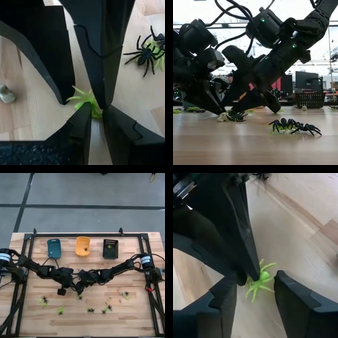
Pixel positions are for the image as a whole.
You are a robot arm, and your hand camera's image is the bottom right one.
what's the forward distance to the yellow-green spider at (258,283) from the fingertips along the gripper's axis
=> 0.5 cm
